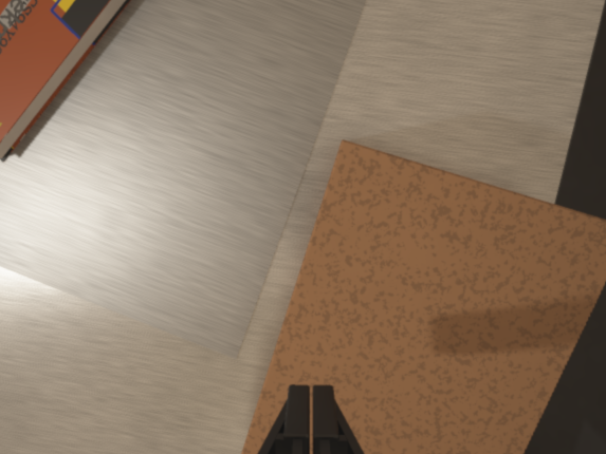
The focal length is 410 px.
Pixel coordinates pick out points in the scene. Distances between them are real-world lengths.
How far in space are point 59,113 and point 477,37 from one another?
0.253 meters

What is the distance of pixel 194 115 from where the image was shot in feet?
0.812

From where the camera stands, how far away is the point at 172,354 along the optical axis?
0.280m

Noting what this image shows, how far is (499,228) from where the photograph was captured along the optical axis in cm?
17.3

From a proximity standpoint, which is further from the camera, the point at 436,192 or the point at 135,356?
the point at 135,356

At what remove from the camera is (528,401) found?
18.6 cm

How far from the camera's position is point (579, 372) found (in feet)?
1.310

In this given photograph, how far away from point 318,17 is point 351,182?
11.6cm

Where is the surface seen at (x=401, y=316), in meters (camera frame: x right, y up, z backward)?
(0.043, -0.039, -0.183)

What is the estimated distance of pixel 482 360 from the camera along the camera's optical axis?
18.4cm

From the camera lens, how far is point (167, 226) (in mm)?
262

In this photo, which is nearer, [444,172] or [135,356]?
[444,172]

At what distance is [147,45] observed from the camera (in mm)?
242

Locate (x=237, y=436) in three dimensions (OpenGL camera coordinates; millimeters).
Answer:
(-45, -145, -287)

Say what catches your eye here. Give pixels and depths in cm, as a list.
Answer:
- box (435, 313): 18.2 cm

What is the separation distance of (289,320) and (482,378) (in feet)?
0.292

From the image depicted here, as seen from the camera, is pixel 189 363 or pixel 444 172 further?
pixel 189 363

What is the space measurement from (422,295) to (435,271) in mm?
12
